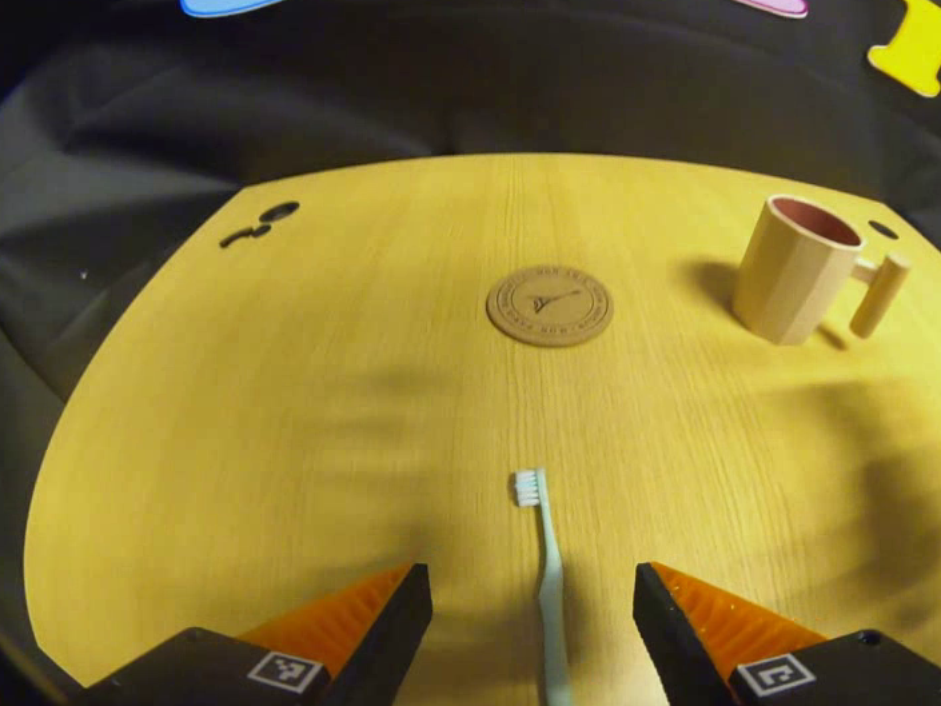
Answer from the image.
Q1. How far apart, point to point, are the toothbrush at <529, 479> and the cup at <801, 259>? Roughly is fine.
A1. 23cm

Q2. Is the round coaster at <553, 310>'s width under 20cm? Return a boolean.
A2. True

Q3. what depth is the toothbrush at <529, 479> at
Roughly is fine.
A3. 22cm

